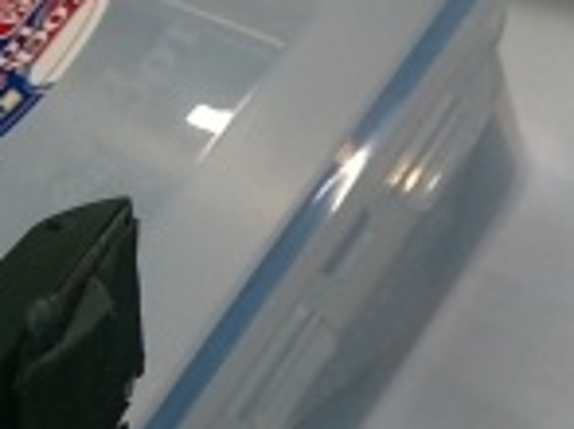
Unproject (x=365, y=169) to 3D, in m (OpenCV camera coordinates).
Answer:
(0.013, -0.007, 0.134)

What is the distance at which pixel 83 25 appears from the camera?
6.81 inches

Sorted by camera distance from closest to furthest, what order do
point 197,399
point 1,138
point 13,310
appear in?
point 13,310 → point 197,399 → point 1,138

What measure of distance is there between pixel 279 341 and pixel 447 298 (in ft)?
0.231

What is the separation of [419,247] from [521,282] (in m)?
0.026

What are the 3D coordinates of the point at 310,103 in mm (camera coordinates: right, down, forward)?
(4, -19, 143)

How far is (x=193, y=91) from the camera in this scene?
15.3cm

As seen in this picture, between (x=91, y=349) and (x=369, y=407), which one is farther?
(x=369, y=407)

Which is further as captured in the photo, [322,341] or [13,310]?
[322,341]

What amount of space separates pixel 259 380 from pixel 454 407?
6.4 centimetres

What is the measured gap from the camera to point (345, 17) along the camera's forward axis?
0.149 metres

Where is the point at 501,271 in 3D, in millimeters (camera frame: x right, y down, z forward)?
(49, 13, 190)

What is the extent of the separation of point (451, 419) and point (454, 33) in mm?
84

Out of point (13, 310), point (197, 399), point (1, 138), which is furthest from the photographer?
point (1, 138)

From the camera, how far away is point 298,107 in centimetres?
14.3

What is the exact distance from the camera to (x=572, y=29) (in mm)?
211

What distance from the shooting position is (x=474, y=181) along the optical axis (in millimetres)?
203

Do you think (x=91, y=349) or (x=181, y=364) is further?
(x=181, y=364)

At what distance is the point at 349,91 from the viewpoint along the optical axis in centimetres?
14.1

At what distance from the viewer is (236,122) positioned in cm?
14.6

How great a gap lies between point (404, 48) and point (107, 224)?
70 millimetres

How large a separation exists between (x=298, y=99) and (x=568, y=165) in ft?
0.269

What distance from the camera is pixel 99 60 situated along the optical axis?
16.6 cm
